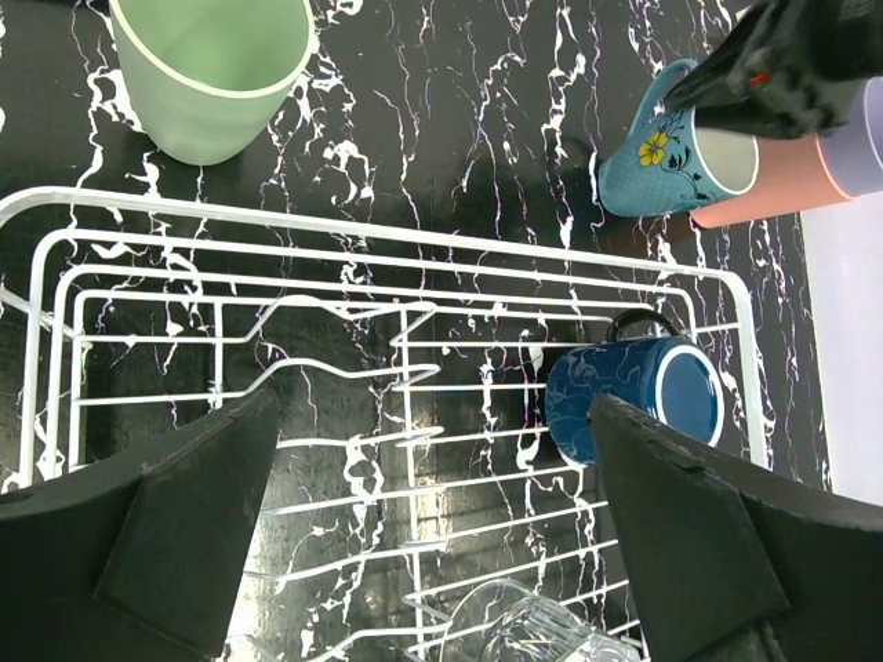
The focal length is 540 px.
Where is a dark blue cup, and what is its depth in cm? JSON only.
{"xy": [664, 375], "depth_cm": 32.4}
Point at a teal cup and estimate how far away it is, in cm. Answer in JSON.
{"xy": [210, 68], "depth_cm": 29.1}
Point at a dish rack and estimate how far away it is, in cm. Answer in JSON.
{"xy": [436, 499], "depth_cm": 35.3}
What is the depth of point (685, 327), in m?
0.505
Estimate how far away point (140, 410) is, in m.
0.275
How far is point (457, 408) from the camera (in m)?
0.369
